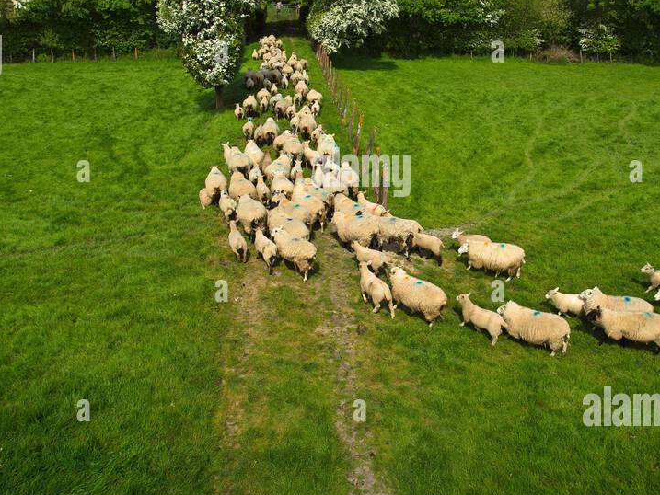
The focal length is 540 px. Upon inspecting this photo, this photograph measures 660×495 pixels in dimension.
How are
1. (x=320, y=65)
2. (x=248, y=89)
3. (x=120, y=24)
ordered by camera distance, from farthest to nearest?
(x=120, y=24), (x=320, y=65), (x=248, y=89)

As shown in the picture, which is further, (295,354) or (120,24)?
(120,24)

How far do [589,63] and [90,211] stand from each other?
163ft

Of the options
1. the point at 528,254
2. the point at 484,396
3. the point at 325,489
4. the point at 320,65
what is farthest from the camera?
the point at 320,65

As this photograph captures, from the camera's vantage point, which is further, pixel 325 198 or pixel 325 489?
pixel 325 198

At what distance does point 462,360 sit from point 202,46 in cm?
2332

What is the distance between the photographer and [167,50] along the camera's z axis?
5161cm

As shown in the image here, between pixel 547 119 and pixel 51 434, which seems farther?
pixel 547 119

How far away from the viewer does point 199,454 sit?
11.7 m

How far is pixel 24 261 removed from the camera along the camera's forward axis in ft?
65.9

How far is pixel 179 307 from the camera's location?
17099 mm

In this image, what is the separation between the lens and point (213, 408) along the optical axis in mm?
13059

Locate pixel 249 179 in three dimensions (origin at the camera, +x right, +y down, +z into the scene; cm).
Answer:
(-352, -306, 2432)

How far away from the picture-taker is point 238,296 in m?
17.8

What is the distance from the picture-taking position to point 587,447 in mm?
11356

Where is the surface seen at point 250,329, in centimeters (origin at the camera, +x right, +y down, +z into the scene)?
(-226, 235, 1609)

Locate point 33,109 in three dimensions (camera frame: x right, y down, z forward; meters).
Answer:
(-19.18, -9.02, 35.98)

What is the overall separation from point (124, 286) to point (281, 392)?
25.1 ft

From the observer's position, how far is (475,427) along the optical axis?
39.6ft

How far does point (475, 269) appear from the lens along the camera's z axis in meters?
19.1

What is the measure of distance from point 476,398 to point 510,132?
2523 centimetres

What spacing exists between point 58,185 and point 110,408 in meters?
17.0

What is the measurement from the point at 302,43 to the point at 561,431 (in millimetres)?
47038
